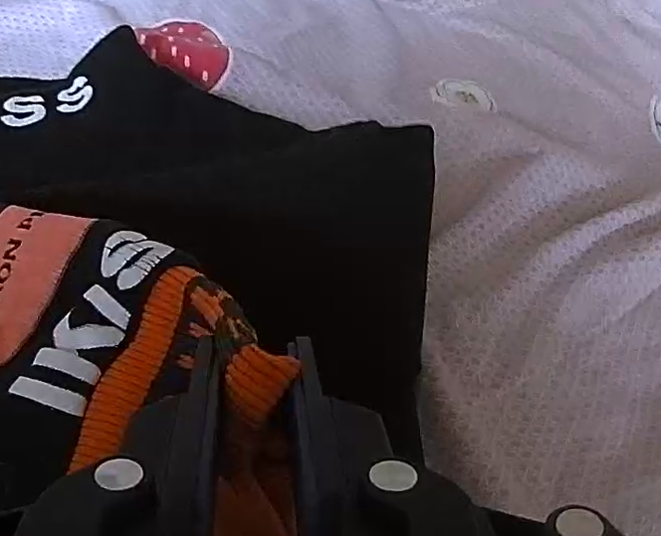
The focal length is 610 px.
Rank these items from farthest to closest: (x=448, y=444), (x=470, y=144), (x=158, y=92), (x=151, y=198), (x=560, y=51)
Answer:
(x=560, y=51) → (x=470, y=144) → (x=158, y=92) → (x=151, y=198) → (x=448, y=444)

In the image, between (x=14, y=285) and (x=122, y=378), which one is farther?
(x=14, y=285)

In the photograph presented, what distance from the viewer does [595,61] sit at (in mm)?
342

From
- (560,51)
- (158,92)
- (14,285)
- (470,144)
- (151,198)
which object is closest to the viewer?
(14,285)

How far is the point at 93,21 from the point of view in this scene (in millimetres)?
292

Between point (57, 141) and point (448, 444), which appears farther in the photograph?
point (57, 141)

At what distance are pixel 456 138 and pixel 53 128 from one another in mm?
181

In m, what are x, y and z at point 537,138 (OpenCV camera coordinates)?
(0.101, -0.060, 0.280)

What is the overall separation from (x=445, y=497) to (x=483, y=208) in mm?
186

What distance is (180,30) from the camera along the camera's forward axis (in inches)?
11.77

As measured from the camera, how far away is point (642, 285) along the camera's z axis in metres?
0.24

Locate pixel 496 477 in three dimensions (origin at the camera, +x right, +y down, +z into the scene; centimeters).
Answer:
(5.2, 6.5, 17.6)

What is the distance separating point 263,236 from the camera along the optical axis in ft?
0.67

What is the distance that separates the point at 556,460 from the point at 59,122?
0.23 metres

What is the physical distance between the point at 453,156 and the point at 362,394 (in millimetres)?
135

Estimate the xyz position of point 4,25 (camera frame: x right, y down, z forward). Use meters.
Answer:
(-0.178, -0.132, 0.283)

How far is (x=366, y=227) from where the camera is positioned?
0.21m

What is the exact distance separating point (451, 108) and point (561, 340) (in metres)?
0.13

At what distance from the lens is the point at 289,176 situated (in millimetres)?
224

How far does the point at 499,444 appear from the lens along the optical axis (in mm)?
188

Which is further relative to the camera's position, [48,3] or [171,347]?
[48,3]

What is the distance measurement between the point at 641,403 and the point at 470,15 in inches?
10.08

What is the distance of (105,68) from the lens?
0.25m
